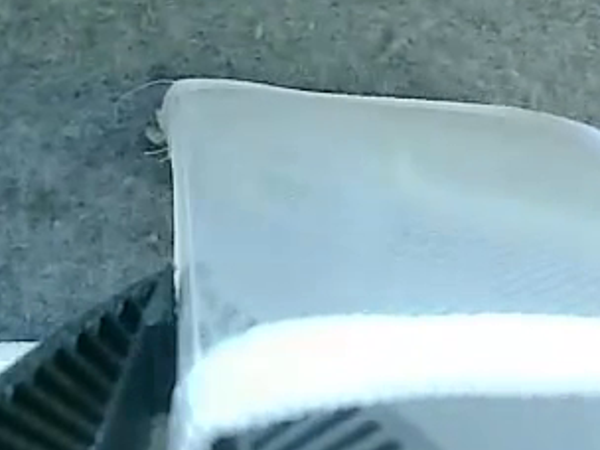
Prompt: I need to know if the spot at (52, 249) is closer than 40 cm to the camera. Yes or no?
Response: Yes.

Prompt: How far is the spot at (535, 52) from where the picture was taken? I need it in centimeters. Number only.
Response: 31.3

Prompt: Tell me which of the spot at (66, 222) and the spot at (14, 449) is more distant from the lens.
Response: spot at (66, 222)

Prompt: What's the straight distance from the spot at (38, 224) over to the spot at (14, 449)? I need it in centimeters. Number only.
Response: 16.1

Prompt: Please tell me whether the spot at (326, 6) or the spot at (38, 224) is farther from the camera.
Response: spot at (326, 6)

